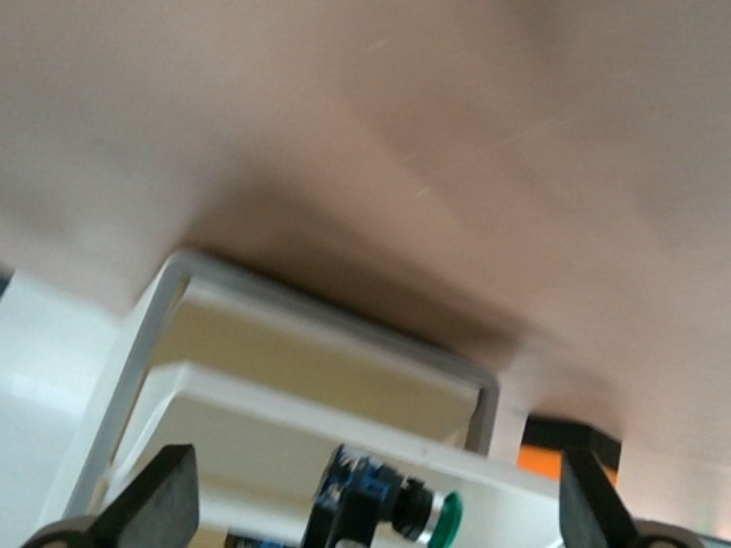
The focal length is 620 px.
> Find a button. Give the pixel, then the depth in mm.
440,524, 318 millimeters
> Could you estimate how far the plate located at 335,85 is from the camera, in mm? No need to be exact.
Can't see any plate.
